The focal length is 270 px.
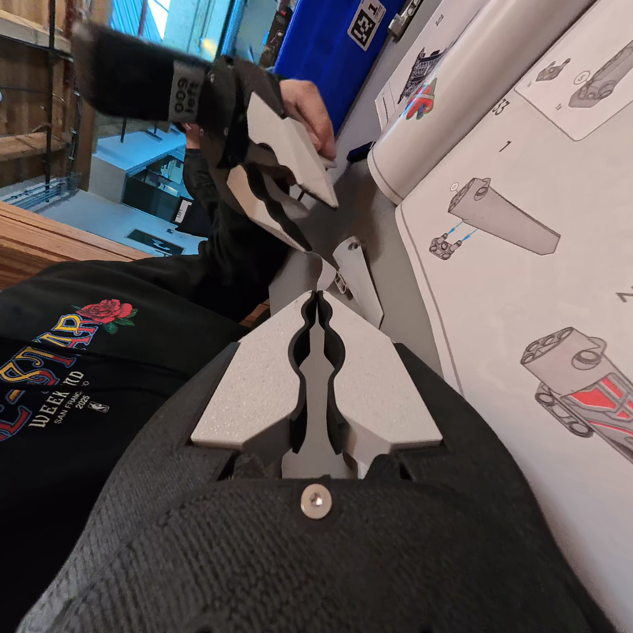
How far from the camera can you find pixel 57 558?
0.196m

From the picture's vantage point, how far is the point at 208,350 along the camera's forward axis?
1.141 ft

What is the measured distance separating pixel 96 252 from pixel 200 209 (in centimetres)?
68.9

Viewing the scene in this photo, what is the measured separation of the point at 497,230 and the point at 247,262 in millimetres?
337

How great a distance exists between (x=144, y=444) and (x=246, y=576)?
0.038 meters

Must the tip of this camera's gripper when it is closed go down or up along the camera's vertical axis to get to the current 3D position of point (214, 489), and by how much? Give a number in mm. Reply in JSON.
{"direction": "down", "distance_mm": 48}

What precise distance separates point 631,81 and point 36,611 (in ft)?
0.653

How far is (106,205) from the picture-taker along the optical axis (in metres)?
4.603

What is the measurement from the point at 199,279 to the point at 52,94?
5.395 meters

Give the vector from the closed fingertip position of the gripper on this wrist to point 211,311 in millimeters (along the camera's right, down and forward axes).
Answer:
(-160, 6, 251)

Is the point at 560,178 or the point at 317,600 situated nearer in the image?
the point at 317,600

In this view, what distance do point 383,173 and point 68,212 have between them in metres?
5.520

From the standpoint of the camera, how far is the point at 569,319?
0.279ft

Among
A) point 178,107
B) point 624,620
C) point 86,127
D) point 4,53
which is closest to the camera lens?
point 624,620

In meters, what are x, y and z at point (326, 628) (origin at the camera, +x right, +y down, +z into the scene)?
(0.001, 0.043, 0.037)

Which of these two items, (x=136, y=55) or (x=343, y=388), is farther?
(x=136, y=55)

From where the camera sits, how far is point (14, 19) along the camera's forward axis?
2.765 m

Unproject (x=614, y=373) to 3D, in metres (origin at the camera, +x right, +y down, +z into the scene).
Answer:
(0.082, 0.016, 0.073)

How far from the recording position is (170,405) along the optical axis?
0.237 ft

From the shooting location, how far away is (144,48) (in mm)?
169

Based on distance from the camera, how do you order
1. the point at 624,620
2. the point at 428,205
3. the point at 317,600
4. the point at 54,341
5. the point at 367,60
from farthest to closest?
the point at 367,60 > the point at 54,341 > the point at 428,205 > the point at 624,620 > the point at 317,600

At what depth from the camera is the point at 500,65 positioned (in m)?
0.127

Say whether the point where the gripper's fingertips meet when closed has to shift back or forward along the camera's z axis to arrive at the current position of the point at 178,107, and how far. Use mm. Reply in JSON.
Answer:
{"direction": "forward", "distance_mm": 55}

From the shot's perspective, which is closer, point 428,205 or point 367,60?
point 428,205

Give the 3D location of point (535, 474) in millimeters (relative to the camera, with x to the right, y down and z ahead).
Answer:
(66, 48, 81)

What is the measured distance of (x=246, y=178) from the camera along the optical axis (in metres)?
0.208

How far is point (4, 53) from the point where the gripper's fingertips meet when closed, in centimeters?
538.1
